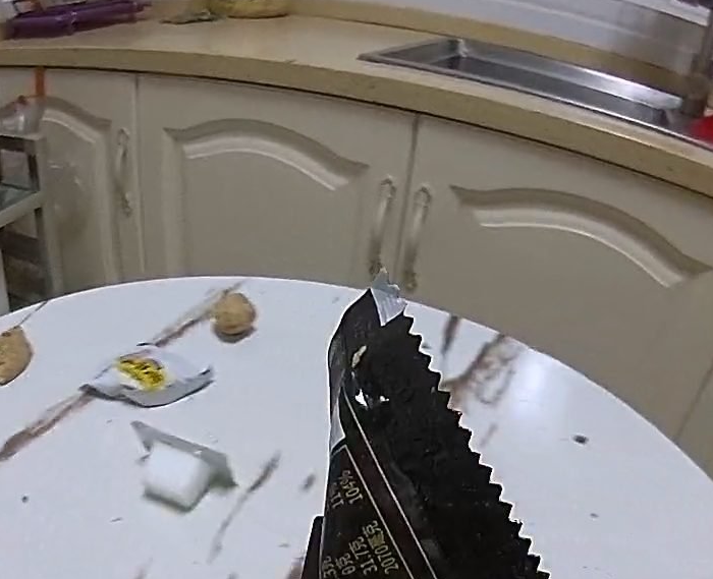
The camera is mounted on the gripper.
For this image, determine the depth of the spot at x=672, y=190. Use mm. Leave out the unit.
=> 667
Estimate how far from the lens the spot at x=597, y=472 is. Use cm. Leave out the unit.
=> 33.3
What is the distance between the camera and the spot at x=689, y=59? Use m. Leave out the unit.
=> 1.062
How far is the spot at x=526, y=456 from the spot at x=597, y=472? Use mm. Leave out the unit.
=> 40
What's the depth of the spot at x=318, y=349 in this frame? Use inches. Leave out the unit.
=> 16.1
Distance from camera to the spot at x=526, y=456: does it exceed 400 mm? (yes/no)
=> no
